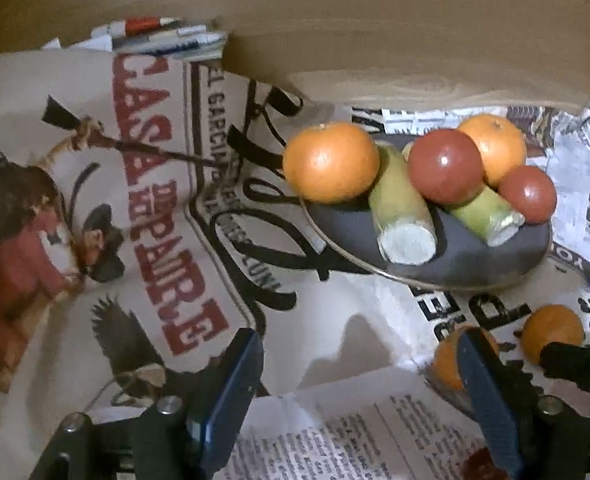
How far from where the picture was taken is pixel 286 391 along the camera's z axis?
0.164 m

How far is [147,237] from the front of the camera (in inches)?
9.71

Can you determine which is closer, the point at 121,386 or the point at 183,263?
the point at 121,386

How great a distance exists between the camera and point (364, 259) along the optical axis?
0.651ft

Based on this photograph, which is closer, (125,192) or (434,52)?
(125,192)

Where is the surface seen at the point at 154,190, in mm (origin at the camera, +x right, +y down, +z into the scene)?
(-100, -34, 235)

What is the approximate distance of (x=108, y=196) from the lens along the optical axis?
8.97 inches

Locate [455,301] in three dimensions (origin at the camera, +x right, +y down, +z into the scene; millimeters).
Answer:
(95, 38, 195)

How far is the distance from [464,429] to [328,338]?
0.086 meters

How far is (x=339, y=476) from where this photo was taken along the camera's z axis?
0.416 feet

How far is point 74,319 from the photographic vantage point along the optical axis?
0.192 meters

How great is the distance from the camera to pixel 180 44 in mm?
205

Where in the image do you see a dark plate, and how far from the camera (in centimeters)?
[476,268], 19.9 centimeters

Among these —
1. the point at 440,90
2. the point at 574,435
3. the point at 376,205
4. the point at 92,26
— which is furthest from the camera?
the point at 440,90

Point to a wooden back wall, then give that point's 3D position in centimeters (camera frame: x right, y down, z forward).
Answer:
(419, 14), at (11.3, -22.7, 28.6)

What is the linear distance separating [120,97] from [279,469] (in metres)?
0.220

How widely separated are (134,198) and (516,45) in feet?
1.376

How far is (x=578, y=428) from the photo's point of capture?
52 millimetres

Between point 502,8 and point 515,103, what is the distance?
13.3cm
